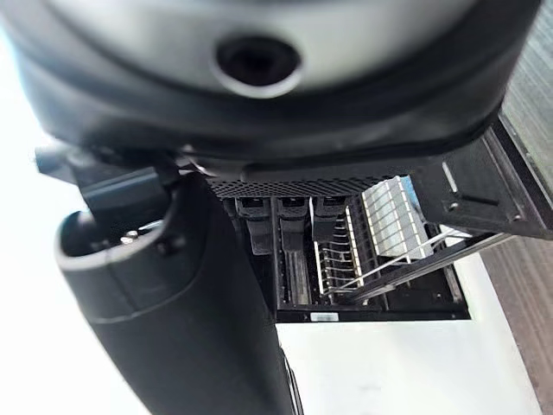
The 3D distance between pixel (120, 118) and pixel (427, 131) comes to 63 mm.
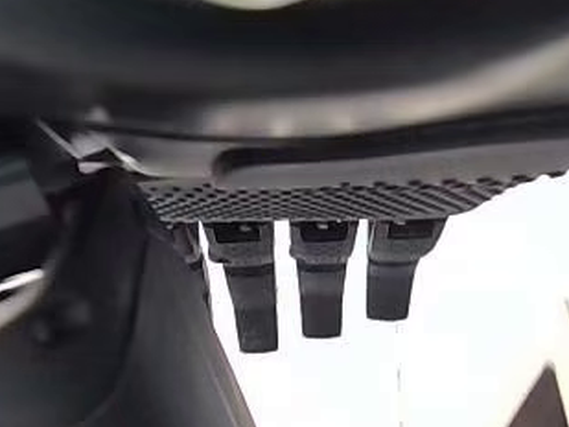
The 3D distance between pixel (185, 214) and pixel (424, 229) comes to 55 mm.
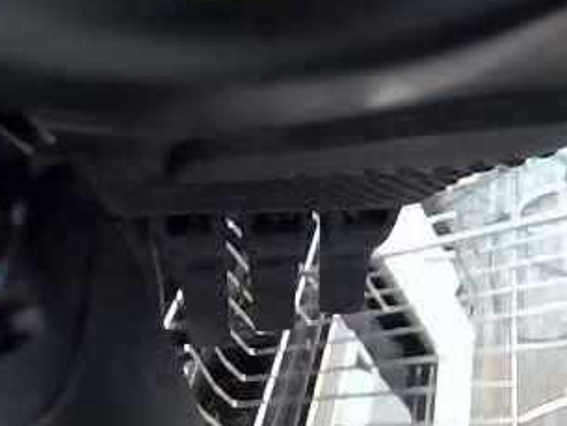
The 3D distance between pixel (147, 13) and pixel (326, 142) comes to 25 mm.
